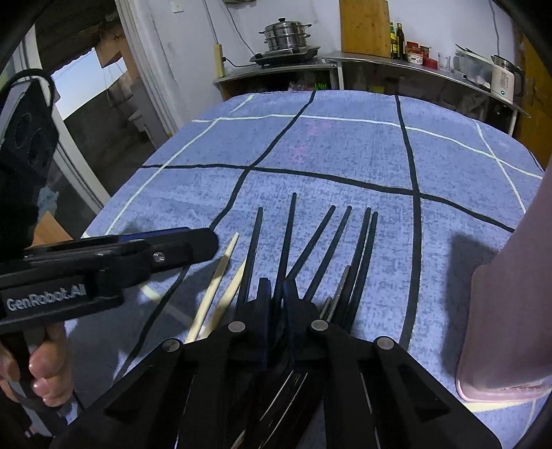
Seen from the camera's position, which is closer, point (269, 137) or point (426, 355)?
point (426, 355)

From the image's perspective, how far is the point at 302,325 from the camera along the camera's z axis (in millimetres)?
82

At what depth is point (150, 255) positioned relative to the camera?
8.4cm

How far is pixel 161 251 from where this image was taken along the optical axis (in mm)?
90

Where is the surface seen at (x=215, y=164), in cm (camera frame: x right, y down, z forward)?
(-7.2, -8.2, 24.3)

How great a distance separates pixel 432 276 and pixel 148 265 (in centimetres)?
16.3

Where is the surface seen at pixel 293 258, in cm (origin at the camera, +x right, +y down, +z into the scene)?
(1.3, 1.8, 14.4)

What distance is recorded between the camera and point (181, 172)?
0.827 feet

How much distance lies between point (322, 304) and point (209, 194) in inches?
6.09

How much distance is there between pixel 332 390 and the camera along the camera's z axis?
0.154 ft

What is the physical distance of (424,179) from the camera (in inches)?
6.28

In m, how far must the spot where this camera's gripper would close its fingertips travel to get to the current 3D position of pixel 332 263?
0.041

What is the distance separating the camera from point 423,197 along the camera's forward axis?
0.146 m

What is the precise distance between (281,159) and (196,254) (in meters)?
0.154

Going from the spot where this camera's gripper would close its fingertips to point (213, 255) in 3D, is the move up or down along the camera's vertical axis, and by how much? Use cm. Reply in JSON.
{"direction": "up", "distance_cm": 2.4}

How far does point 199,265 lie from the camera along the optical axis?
158mm

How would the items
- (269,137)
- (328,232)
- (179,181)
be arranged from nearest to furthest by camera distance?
1. (328,232)
2. (179,181)
3. (269,137)

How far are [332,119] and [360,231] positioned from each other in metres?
0.205

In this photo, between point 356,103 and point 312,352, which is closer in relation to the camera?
point 312,352

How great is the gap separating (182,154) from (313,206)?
232mm

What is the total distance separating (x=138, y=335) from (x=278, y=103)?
412 mm

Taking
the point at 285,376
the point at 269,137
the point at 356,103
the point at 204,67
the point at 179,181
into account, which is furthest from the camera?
the point at 204,67

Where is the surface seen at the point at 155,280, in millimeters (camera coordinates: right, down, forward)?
(-99, 40, 156)

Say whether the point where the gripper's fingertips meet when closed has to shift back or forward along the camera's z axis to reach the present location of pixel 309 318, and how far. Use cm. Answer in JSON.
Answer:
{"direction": "back", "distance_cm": 4.2}

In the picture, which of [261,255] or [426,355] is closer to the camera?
[426,355]

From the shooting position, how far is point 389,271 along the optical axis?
121 millimetres

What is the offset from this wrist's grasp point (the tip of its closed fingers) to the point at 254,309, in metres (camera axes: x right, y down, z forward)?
(-0.010, -0.002, -0.038)
